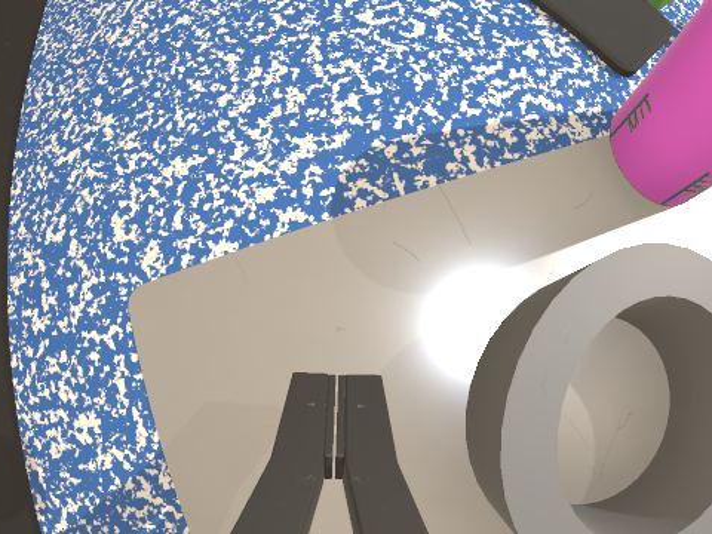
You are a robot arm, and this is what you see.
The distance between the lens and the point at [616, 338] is 153 millimetres.
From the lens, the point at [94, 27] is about 206 millimetres away.
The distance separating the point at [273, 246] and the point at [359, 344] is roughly 50 millimetres.
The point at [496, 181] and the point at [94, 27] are 247 millimetres apart.
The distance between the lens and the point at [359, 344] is 158 millimetres.
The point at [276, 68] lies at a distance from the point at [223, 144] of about 45 millimetres.
